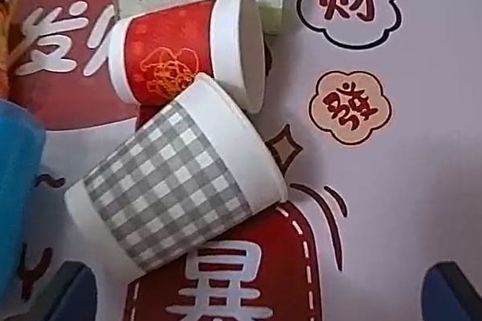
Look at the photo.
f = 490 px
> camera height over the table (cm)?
22.9 cm.
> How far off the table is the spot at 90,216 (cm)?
5.3 cm.
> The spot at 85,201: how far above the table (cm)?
5.3 cm.
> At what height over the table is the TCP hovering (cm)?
10.2 cm.
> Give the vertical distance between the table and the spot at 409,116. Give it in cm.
0.0 cm.
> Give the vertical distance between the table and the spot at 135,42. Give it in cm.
5.2 cm.
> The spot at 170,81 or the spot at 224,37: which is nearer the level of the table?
The spot at 170,81.
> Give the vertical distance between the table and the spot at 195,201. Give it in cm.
5.1 cm.
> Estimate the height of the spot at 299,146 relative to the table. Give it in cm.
0.0 cm.
